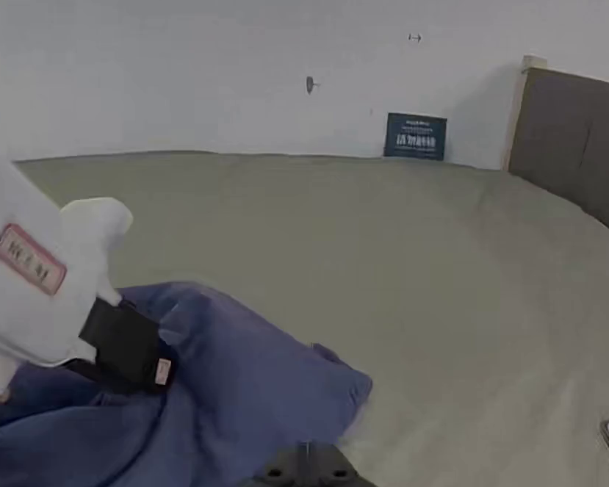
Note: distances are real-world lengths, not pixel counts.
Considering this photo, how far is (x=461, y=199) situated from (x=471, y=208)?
0.048 meters

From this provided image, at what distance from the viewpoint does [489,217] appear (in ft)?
2.315

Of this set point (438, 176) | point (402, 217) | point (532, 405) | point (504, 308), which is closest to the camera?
point (532, 405)

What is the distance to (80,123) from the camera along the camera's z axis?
102.3cm

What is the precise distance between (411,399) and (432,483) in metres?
0.084

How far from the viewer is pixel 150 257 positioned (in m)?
0.525

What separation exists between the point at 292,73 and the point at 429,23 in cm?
39.6

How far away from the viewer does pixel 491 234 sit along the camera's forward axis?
2.104ft

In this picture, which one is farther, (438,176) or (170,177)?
(438,176)

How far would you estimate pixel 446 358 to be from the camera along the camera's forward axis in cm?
38.5

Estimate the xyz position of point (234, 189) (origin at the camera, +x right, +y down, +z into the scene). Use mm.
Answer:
(-132, -102, 778)

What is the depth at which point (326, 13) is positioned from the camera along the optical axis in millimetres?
969

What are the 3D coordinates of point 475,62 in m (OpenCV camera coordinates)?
(0.476, -0.514, 1.042)

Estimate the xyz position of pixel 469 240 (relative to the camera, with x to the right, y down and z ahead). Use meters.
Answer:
(0.256, -0.006, 0.618)

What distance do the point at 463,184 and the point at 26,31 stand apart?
1.207 meters

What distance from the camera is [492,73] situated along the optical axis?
3.469 ft

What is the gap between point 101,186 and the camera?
2.540 ft

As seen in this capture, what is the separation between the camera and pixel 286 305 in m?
0.452

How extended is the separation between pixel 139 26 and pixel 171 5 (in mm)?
98

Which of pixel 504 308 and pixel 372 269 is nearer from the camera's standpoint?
pixel 504 308

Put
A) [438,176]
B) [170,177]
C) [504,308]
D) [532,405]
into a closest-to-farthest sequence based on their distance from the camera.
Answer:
[532,405] < [504,308] < [170,177] < [438,176]

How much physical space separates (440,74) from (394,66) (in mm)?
133

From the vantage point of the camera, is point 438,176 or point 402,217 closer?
point 402,217
